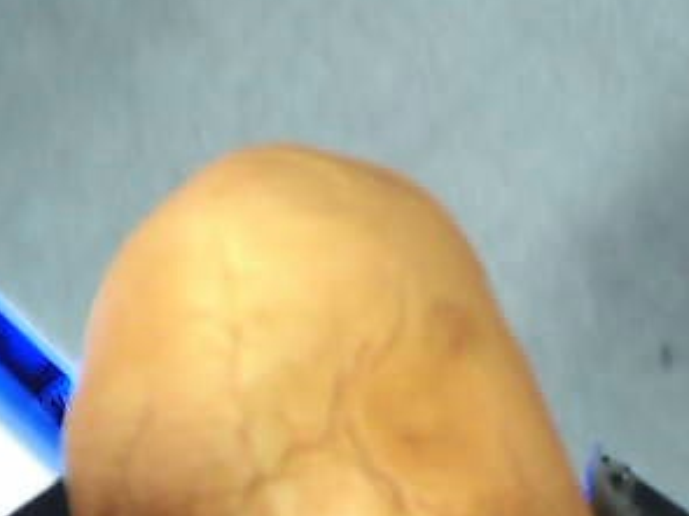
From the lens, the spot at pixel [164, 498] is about 9.5 centimeters away.
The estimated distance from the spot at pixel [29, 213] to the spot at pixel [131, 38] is 6.5 centimeters.
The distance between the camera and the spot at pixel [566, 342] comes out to 33.7 centimeters.
